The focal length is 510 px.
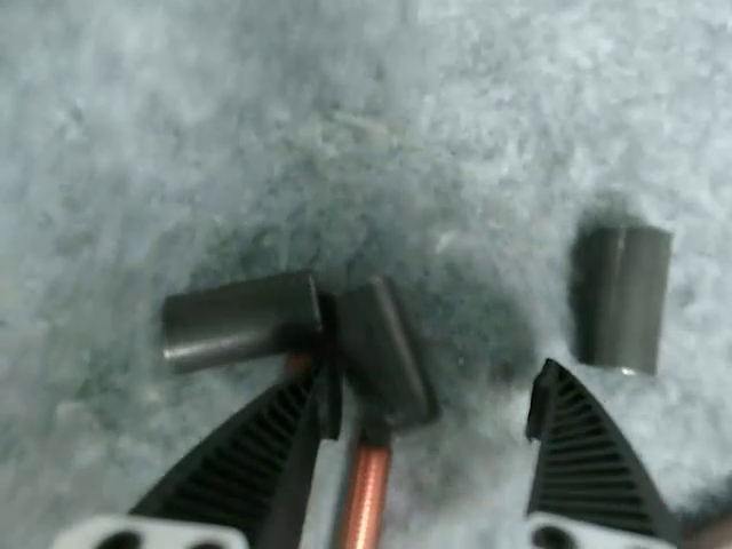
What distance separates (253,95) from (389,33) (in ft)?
0.13

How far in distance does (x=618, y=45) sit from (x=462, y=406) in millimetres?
103

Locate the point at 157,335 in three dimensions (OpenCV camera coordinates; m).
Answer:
(-0.052, 0.014, 0.121)

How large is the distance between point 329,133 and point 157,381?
72 mm

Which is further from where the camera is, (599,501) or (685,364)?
(685,364)

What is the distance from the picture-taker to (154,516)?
78mm

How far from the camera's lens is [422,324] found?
0.12 meters

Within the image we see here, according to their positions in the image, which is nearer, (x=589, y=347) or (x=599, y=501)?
(x=599, y=501)

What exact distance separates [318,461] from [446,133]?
0.09 m

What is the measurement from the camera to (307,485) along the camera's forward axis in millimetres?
105

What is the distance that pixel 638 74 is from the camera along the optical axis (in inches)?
5.36

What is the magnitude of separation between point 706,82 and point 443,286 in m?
0.09

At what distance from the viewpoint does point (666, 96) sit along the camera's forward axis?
5.35 inches

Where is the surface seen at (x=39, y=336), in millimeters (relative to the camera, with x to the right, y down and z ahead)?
(-78, 14, 119)

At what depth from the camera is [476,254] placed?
0.417 feet

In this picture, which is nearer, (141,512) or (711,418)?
(141,512)

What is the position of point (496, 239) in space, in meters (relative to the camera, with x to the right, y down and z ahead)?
(0.029, -0.009, 0.128)

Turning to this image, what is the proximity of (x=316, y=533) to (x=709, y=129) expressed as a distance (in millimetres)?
141

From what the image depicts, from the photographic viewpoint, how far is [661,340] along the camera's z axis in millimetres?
127

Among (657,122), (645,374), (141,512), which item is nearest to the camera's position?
(141,512)

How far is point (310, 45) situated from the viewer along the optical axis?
0.13 meters

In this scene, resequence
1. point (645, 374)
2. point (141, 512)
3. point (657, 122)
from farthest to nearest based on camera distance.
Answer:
point (657, 122)
point (645, 374)
point (141, 512)

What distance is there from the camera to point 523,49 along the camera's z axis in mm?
135
